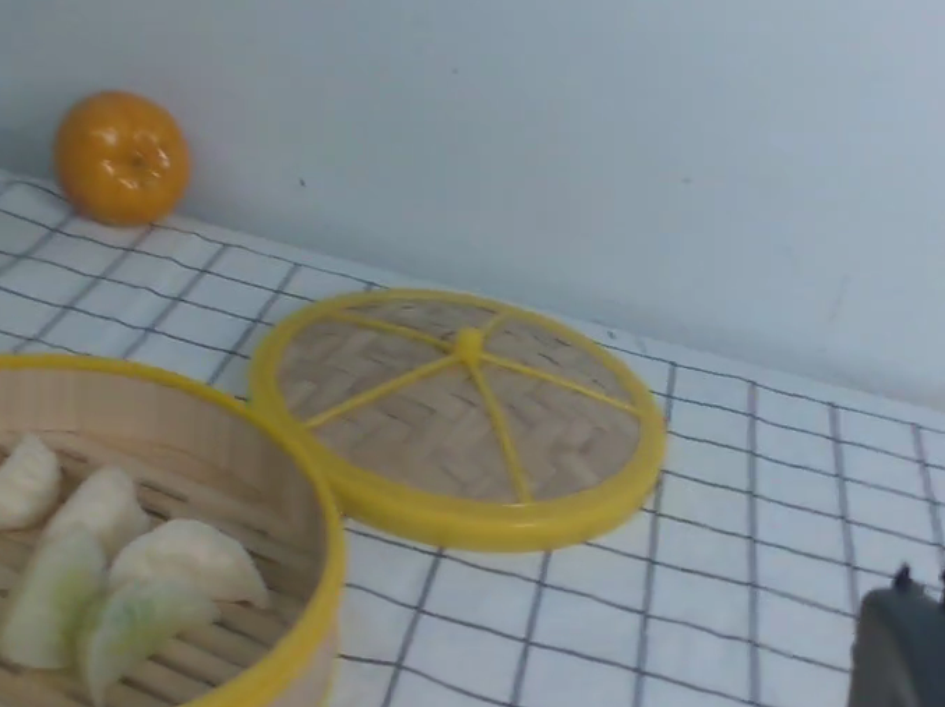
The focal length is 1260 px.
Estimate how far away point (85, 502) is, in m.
0.506
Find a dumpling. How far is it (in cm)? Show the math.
Pixel: (186, 552)
Edge pixels: (125, 549), (256, 567)
Apparent size = √((256 - 125)² + (567 - 549)²) = 132 px
Physical size ≈ 5.0 cm
Depth = focal length · physical size / apparent size = 1260 · 5.0 / 132 = 47.7 cm
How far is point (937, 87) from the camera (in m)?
0.724
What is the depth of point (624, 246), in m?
0.815
